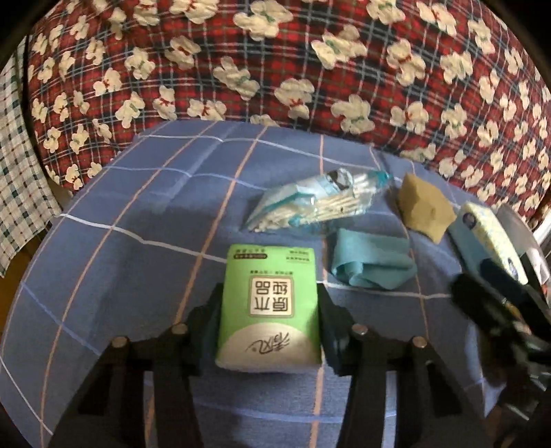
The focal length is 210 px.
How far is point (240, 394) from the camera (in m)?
0.090
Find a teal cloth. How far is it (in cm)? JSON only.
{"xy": [368, 260], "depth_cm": 13.9}
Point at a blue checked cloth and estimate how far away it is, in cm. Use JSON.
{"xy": [136, 251], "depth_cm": 13.8}
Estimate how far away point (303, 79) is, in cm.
24.0
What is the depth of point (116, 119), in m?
0.311
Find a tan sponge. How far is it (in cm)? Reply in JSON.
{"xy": [425, 209], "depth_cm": 16.7}
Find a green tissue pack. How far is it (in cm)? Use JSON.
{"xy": [268, 319], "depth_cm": 9.1}
